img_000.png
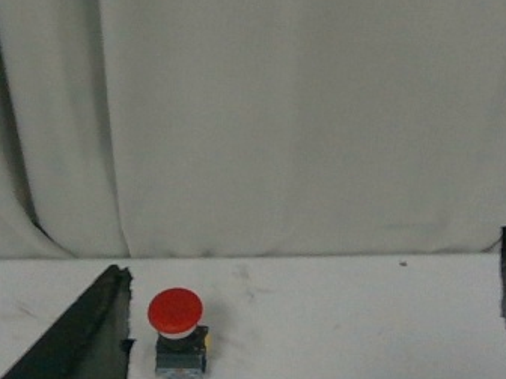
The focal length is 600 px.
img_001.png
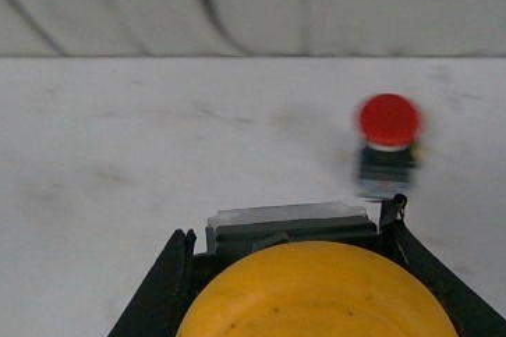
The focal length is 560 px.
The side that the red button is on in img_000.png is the left.
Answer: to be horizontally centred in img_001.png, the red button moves left.
